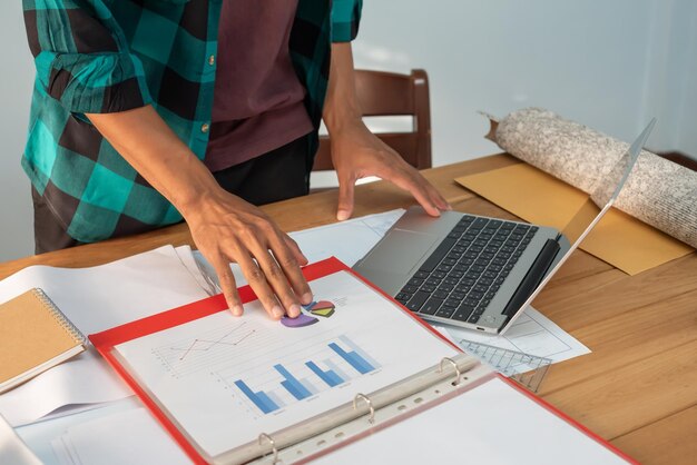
The bar chart document seen at <277, 362> — depth?
A) 1.3m
B) 0.4m
C) 0.7m
D) 0.3m
A
How far from the laptop screen seen at <592, 209> is point <349, 323>?
A) 0.3m
B) 0.4m
A
For this image, determine the depth of the laptop seen at <481, 259>.
A) 1.5m
B) 0.8m
A
Would you say the laptop screen seen at <592, 209> or the brown envelope seen at <565, 206> is farther from the camera?
A) the laptop screen
B) the brown envelope
B
Is the gap between the camera and the laptop keyboard seen at <467, 268> smaller than 3m?
A) Yes
B) No
A
Quick one: point <668, 209> or point <349, 323>, which is farther out from the camera?
A) point <349, 323>
B) point <668, 209>
B
What's the distance from my viewpoint to point <138, 128>?
A) 1.4m
B) 1.0m
A
